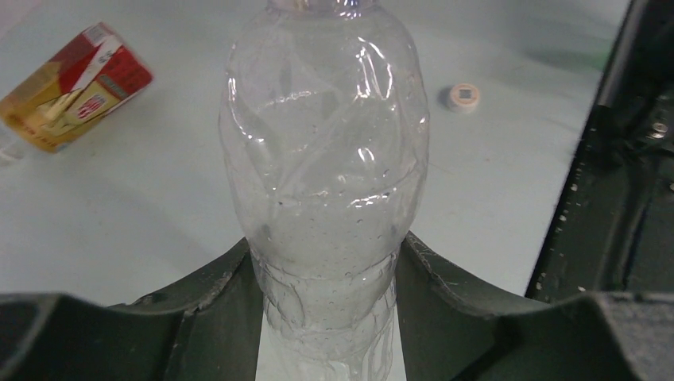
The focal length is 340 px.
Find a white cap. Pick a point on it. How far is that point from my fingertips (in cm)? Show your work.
Where the fingertips would meet: at (333, 232), depth ≈ 14.9 cm
White cap: at (464, 93), depth ≈ 35.2 cm
Forward = object depth - fingertip depth = 35.2 - 14.9 = 20.3 cm
Right of the fingertips ≈ 13.2 cm
Down from the fingertips ≈ -11.9 cm
Total distance = √(forward² + right² + down²) = √(20.3² + 13.2² + (-11.9)²) = 27.0 cm
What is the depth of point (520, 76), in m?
0.362
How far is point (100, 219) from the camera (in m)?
0.348
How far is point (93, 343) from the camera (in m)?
0.045
